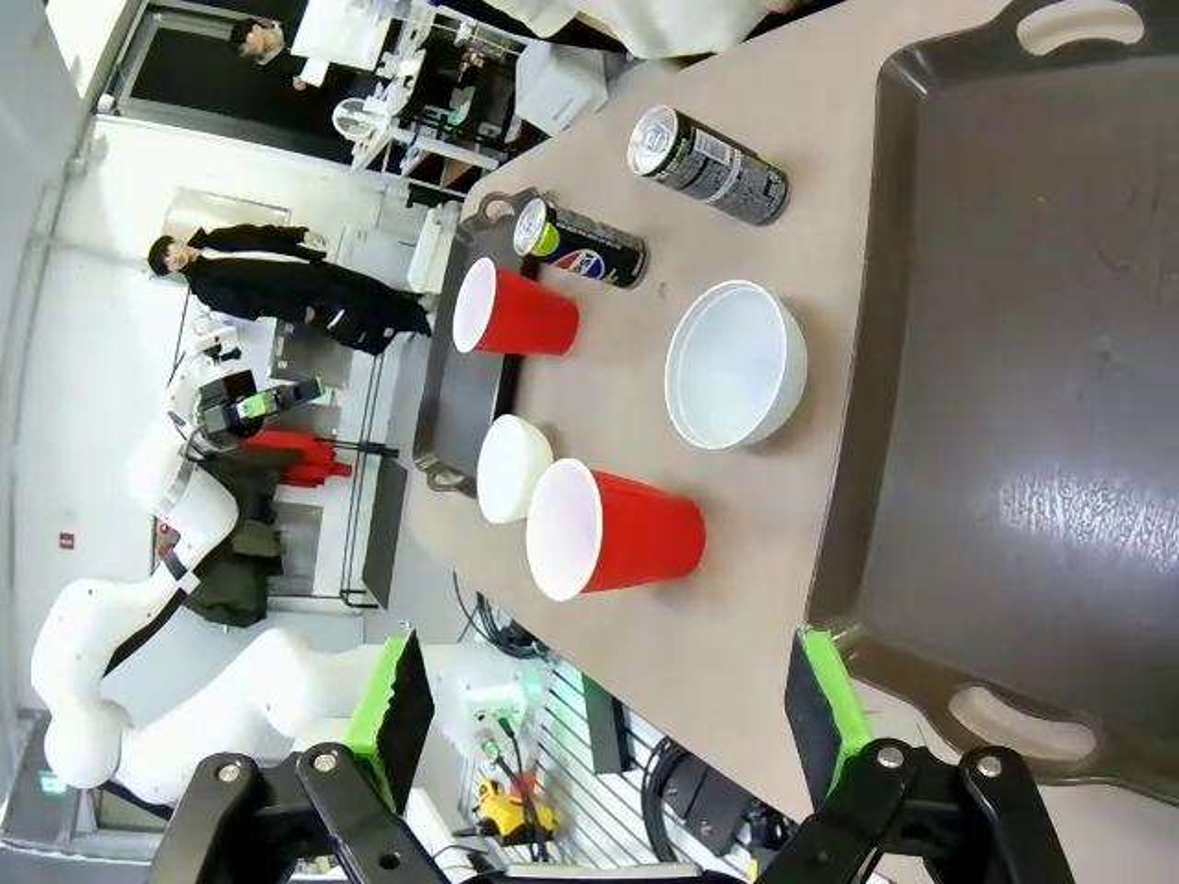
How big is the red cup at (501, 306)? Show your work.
Real size ~ 12.2 cm
Edge pixels: (456, 305), (576, 308)
Size in pixels = sqrt((576 - 456)**2 + (308 - 305)**2) = 120 px
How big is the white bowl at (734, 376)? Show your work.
Real size ~ 11.3 cm
Edge pixels: (735, 280), (735, 446)
Size in pixels = 446 - 280 = 166 px
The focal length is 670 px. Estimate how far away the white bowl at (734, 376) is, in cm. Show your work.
Distance from the camera = focal length * real size / size in pixels = 670 * 11.3 / 166 = 45.6 cm
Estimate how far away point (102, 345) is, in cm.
295.0
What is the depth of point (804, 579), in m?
0.40
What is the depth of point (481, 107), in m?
2.79
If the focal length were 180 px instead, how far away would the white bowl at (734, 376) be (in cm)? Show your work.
Distance from the camera = focal length * real size / size in pixels = 180 * 11.3 / 166 = 12.3 cm
